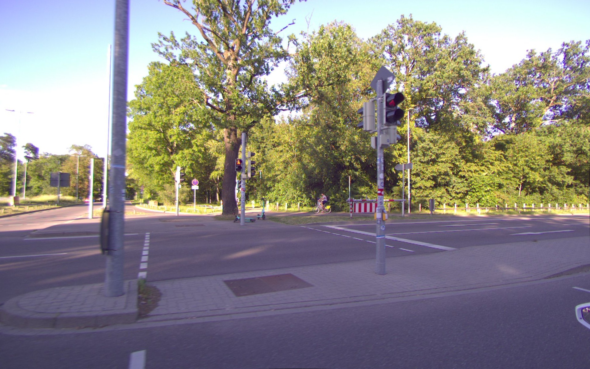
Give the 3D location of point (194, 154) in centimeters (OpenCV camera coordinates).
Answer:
(-1602, -477, 4730)

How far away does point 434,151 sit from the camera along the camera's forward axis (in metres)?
36.2

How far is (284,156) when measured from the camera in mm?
39480

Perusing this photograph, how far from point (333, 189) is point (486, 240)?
70.5 feet

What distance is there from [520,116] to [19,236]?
179ft

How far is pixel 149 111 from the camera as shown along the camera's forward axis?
4263cm

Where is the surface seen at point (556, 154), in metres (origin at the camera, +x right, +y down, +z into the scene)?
(34.85, -4.21, 40.69)

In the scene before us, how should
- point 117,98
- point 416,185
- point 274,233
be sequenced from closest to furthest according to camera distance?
point 117,98 → point 274,233 → point 416,185

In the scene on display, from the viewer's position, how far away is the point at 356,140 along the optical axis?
86.3ft

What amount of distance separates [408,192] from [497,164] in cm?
1247

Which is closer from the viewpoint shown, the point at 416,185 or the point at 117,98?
the point at 117,98

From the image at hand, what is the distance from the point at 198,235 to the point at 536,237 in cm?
1183

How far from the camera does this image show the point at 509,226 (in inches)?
571

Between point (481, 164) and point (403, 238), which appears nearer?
point (403, 238)

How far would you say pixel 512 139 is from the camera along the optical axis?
152 feet

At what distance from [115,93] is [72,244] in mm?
6064

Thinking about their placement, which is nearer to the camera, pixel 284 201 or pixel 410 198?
pixel 410 198

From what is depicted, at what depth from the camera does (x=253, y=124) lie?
18224 mm

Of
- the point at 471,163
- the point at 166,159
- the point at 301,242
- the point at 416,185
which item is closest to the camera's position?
the point at 301,242

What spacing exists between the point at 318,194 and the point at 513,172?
2723 centimetres

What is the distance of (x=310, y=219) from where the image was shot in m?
15.7

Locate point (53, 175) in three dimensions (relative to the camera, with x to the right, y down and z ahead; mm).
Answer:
(-37876, -1731, 46961)

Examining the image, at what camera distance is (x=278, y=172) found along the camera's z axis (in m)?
40.5
